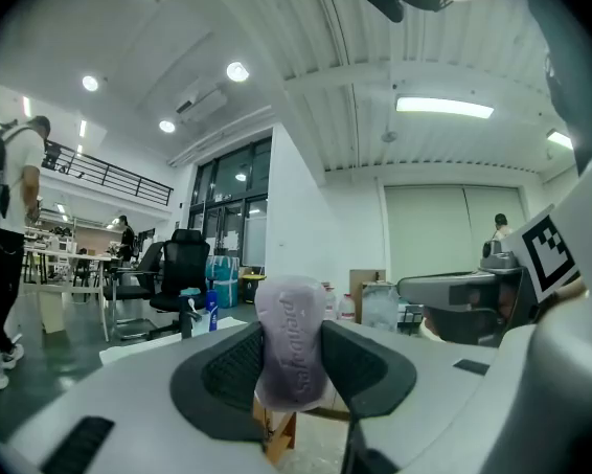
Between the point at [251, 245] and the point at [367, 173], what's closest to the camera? In the comparison between the point at [251, 245] and the point at [367, 173], the closer to the camera is the point at [367, 173].
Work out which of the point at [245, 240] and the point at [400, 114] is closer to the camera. The nearer to the camera, of the point at [245, 240] and the point at [400, 114], is the point at [400, 114].
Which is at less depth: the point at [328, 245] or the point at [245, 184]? Measured from the camera, the closer of the point at [328, 245] and the point at [245, 184] is the point at [328, 245].
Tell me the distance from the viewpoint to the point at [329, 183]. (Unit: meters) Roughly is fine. The point at [329, 183] has a depth from the camera of 3.0 meters.
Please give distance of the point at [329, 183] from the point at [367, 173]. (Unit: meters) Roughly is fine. The actual distance between the point at [329, 183] and the point at [367, 173] is close to 0.7 meters.
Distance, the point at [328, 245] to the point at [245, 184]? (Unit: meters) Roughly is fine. A string stretched from the point at [328, 245] to the point at [245, 184] would measure 3.0 meters.
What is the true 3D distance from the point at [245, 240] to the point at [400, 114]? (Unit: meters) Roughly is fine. The straight-line distance between the point at [245, 240] and the point at [400, 114] is 3.9 meters.
